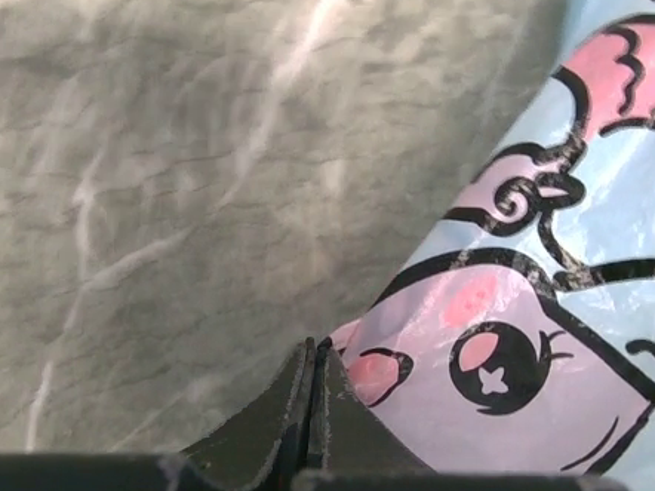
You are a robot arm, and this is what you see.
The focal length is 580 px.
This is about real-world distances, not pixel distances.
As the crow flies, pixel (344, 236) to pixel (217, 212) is 4.3 centimetres.
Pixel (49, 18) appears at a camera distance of 13.3 centimetres.
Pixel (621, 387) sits 12.5 centimetres from the camera.
